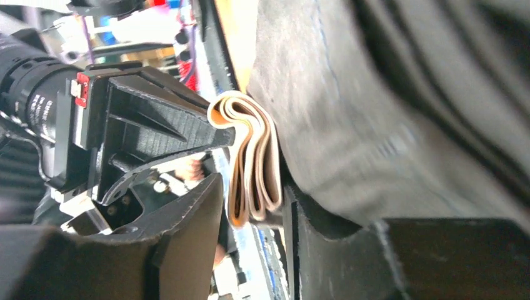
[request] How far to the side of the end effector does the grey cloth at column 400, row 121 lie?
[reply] 1.6 in to the right
